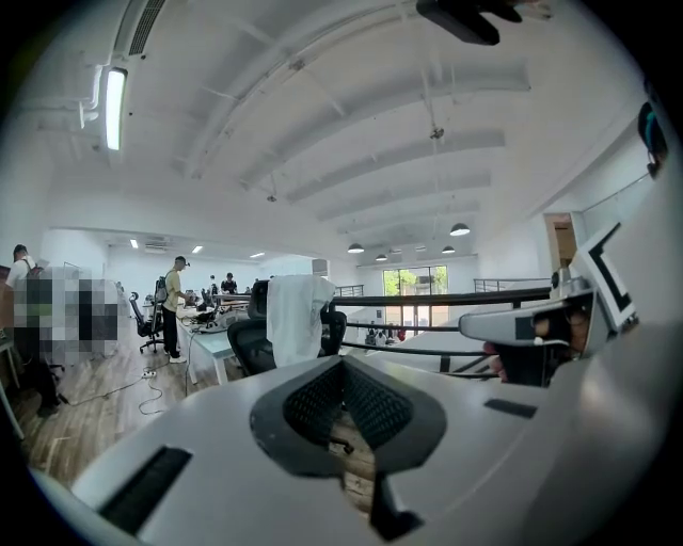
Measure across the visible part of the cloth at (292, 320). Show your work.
True size ≈ 18.3 cm
Endpoints: (267, 320), (320, 320)
Size in the image = 320 − 267 = 53 px
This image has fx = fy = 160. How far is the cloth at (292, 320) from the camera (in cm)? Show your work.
Depth = focal length × true size ÷ size in the image = 160 × 18.3 ÷ 53 = 55.2 cm
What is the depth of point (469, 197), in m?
3.694
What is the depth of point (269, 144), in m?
2.283
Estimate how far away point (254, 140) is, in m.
2.093
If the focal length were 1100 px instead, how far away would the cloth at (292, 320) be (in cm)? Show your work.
Depth = focal length × true size ÷ size in the image = 1100 × 18.3 ÷ 53 = 379.8 cm
